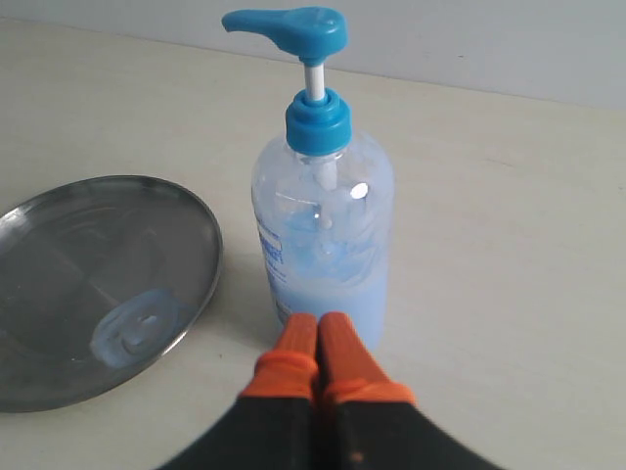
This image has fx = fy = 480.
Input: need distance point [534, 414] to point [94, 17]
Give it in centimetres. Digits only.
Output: 82.5
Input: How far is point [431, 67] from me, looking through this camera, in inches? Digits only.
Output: 25.1
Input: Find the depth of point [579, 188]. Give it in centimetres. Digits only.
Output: 50.2
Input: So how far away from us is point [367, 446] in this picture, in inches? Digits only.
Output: 2.6
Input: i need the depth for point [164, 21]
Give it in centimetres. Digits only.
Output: 74.6
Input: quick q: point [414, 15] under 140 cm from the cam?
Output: yes
